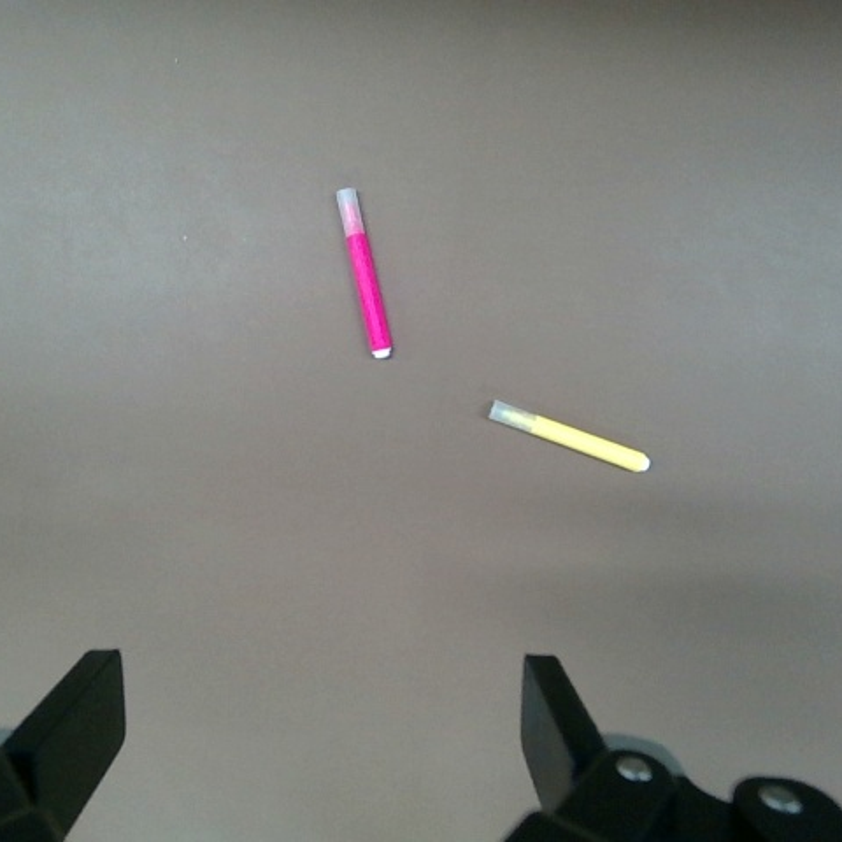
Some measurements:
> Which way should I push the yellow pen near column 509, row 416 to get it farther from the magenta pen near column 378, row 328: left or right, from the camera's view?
right
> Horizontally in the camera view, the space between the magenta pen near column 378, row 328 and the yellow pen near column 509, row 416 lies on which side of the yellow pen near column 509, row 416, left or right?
left
